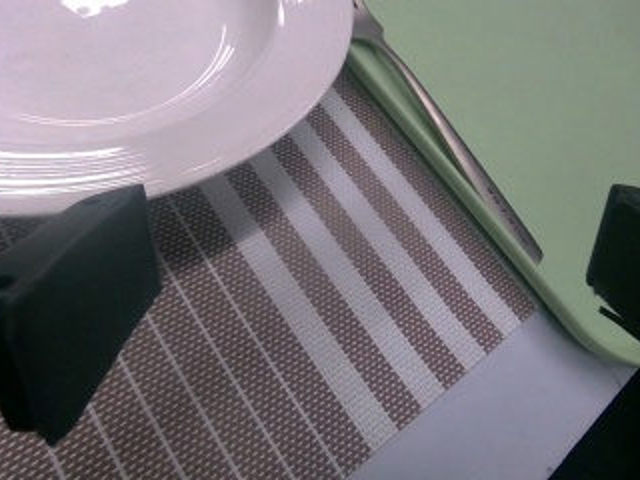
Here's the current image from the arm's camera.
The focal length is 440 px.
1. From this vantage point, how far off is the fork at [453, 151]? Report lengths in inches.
7.7
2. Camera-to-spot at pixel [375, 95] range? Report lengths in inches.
8.1
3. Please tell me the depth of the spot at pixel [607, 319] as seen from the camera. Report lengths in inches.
7.1
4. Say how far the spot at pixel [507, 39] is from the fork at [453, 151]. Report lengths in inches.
4.1
